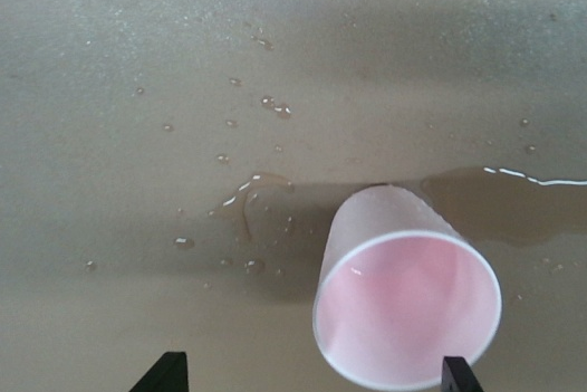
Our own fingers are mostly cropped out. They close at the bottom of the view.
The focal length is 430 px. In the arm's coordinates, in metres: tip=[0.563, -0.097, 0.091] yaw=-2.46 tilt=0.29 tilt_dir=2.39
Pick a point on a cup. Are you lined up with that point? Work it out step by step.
Cup: pixel (412, 255)
Where the gripper would land: (316, 344)
Error right in the picture ≈ 0.055 m
Error up in the picture ≈ 0.004 m
Picture right, in the arm's axes = (cos(yaw), sin(yaw)) = (cos(-2.46), sin(-2.46)) = (-0.777, -0.630)
Picture up, in the arm's axes = (-sin(yaw), cos(yaw)) = (0.630, -0.777)
Move = error right · picture right + error up · picture up = 0.055 · (-0.777, -0.630) + 0.004 · (0.630, -0.777) = (-0.040, -0.038) m
New position = tip + move = (0.563, -0.097) + (-0.040, -0.038) = (0.523, -0.135) m
Length of the move = √((-0.040)² + (-0.038)²) = 0.055 m
Lined up (within 0.02 m)? 0.055 ≥ 0.02, so no
